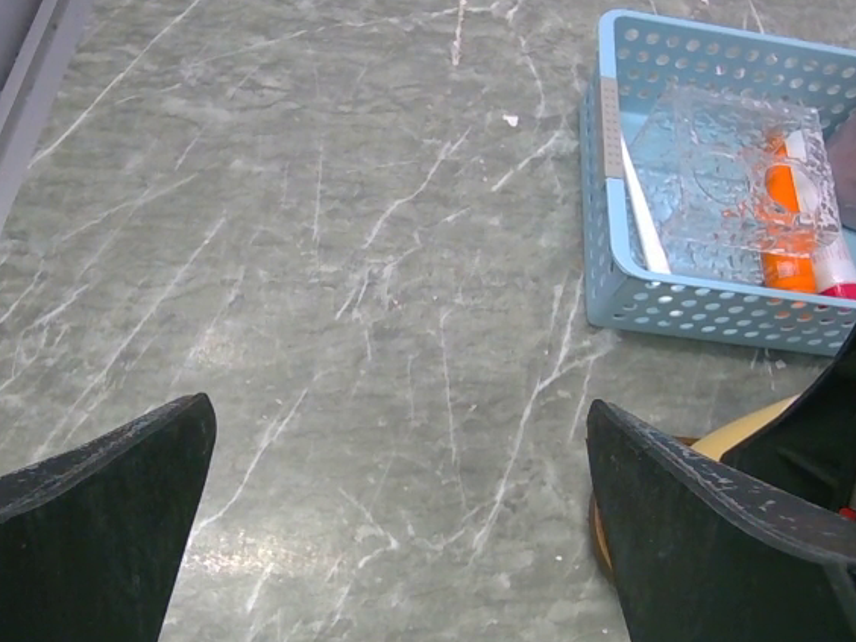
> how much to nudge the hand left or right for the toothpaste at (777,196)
23.2cm to the right.
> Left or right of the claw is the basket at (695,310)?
Right.
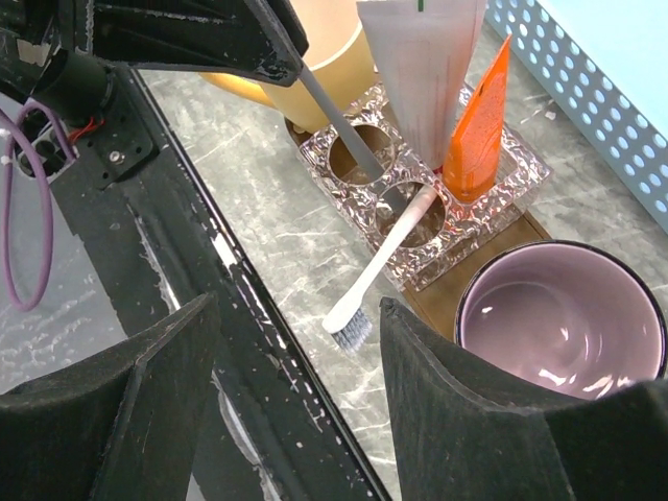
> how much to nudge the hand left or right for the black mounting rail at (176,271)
11.3cm to the left.
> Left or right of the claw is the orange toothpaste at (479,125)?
Right.
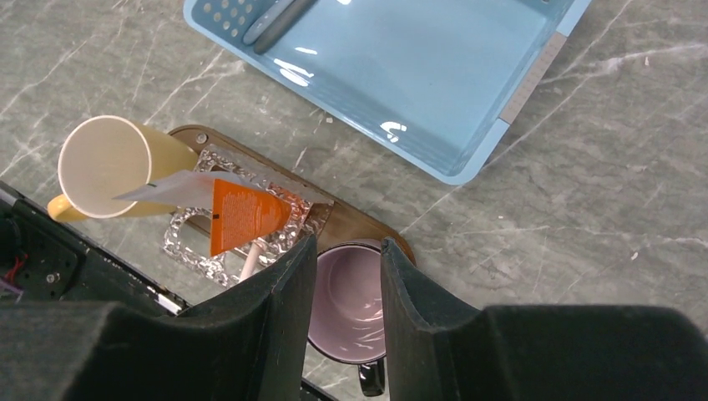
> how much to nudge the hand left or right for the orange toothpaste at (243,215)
7.1cm to the left.
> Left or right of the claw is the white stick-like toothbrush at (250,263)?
Left.
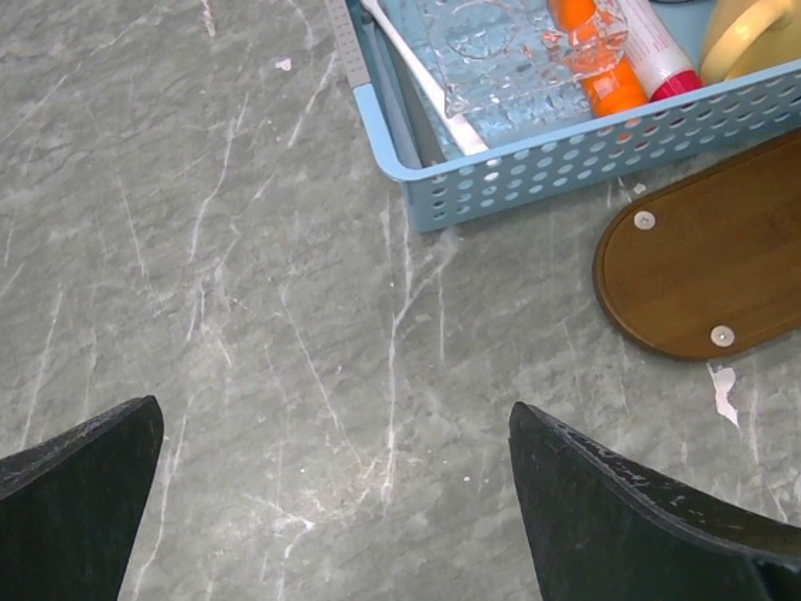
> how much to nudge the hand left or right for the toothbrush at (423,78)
4.6cm to the right.
